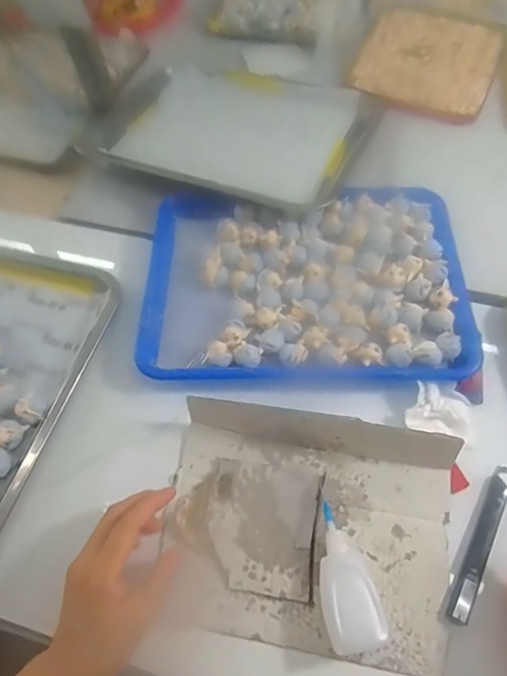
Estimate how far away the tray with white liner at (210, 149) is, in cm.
63.1
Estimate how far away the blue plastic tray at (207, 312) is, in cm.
50.8
